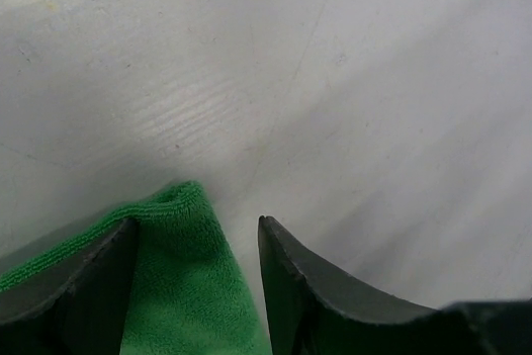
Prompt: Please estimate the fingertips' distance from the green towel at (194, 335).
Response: Roughly 5.6 centimetres.

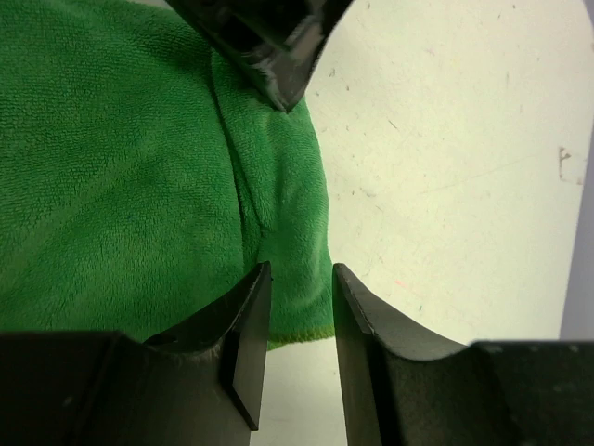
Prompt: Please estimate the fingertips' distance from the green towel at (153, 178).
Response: Roughly 7.0 centimetres.

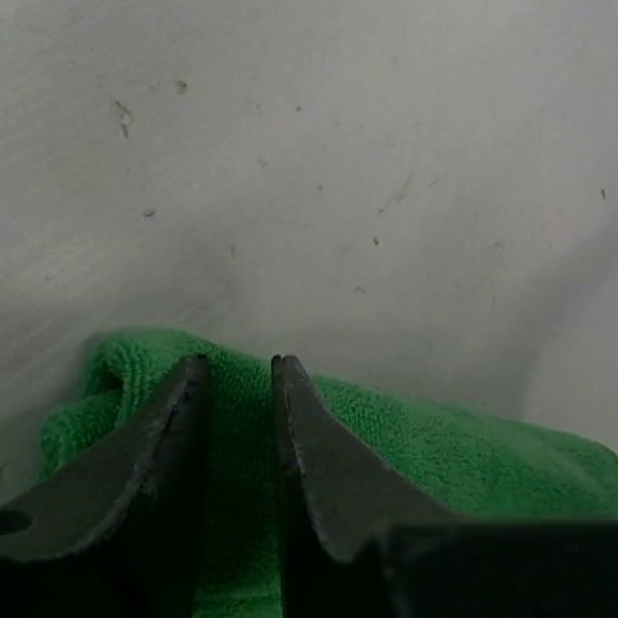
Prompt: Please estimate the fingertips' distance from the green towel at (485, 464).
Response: Roughly 7.1 centimetres.

